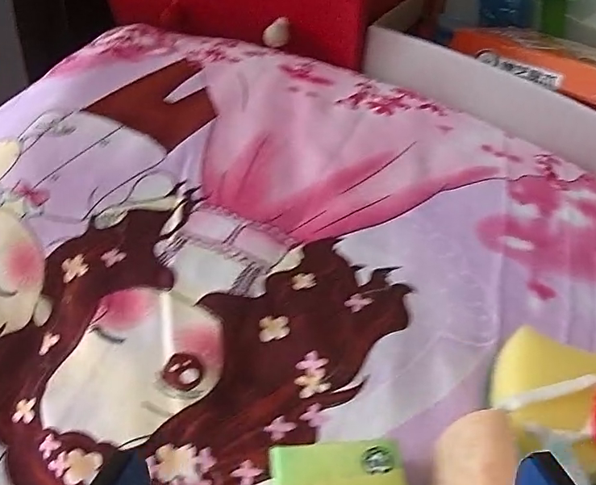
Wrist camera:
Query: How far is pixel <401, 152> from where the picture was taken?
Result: About 32.9cm.
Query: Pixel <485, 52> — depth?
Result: About 43.1cm.
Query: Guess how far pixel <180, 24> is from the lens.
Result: About 47.1cm.
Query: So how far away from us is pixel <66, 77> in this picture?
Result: About 34.7cm.
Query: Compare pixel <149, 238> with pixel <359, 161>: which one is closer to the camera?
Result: Pixel <149, 238>.
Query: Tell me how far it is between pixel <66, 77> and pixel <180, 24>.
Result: About 16.6cm.
